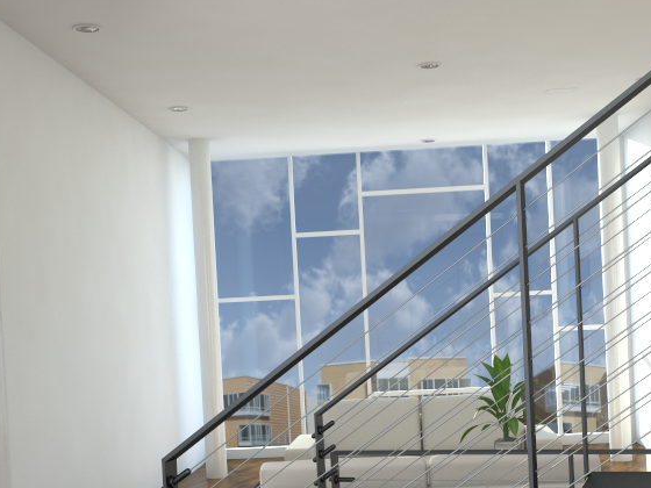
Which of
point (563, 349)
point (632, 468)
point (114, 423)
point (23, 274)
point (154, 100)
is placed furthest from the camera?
point (563, 349)

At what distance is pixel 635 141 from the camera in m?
7.75

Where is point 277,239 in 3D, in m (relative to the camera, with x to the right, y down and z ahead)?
(-0.39, -0.03, 8.34)

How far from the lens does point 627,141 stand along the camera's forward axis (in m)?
8.02

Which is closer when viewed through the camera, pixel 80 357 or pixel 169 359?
pixel 80 357

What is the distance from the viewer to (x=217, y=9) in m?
4.42

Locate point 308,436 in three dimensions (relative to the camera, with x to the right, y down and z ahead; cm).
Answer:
(-11, 123, 652)

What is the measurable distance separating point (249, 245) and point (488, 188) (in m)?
1.97

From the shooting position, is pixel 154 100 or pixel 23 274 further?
pixel 154 100

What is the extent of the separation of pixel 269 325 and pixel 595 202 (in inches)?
230

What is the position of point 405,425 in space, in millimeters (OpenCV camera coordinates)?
(499, 1138, 6372)

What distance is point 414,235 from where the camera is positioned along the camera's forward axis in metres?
8.27

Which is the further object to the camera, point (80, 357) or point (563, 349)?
point (563, 349)

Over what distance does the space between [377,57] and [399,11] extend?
2.57 feet

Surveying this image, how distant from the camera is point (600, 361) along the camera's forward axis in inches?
319

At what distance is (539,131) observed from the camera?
777 cm

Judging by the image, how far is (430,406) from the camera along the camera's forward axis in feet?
21.1

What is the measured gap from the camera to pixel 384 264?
27.1 ft

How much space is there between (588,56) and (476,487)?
273cm

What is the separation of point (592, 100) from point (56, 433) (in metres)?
3.99

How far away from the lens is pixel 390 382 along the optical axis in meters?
8.21

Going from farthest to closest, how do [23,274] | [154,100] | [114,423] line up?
[154,100] > [114,423] > [23,274]

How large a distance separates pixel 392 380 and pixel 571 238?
1.81 metres
